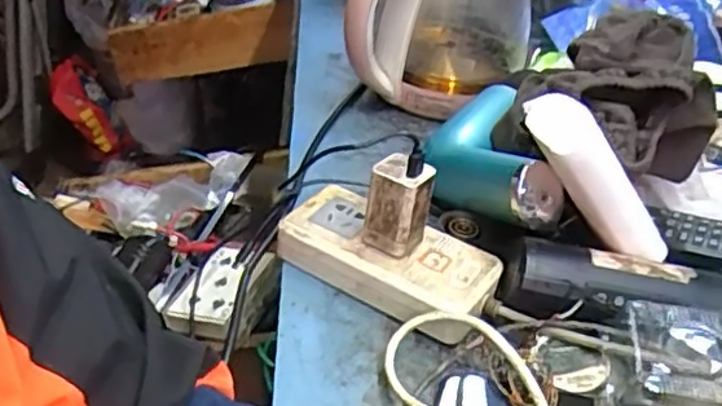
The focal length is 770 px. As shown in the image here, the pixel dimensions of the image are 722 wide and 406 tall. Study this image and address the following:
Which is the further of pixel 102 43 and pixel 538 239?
pixel 102 43

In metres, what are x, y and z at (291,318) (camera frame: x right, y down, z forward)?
(-0.046, 0.076, 0.504)

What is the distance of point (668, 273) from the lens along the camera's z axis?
0.502m

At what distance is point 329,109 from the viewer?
73.8cm

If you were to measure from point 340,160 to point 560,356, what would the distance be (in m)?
0.285

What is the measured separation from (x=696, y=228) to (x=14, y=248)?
1.566 feet

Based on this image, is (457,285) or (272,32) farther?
(272,32)

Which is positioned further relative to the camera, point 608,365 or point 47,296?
point 608,365

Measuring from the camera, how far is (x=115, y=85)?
1918 millimetres

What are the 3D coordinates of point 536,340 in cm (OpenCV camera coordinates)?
(11.1, 8.8, 48.7)

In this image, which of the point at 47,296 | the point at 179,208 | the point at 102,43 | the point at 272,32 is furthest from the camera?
the point at 102,43

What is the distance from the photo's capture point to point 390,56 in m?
0.712

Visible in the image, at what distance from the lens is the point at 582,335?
480 millimetres

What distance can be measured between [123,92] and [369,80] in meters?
1.333

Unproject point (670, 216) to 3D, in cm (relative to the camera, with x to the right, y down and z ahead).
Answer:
(23.7, 1.0, 58.6)

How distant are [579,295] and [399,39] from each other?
0.323 m

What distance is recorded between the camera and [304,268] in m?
0.539

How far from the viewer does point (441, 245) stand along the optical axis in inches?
20.88

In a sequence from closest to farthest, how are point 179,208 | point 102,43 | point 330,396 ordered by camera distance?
point 330,396, point 179,208, point 102,43

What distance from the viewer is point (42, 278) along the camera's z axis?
0.920 feet

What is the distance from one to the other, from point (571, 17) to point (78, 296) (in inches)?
26.42

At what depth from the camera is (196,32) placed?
1.252m

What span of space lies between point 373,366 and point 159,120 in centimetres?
155.6
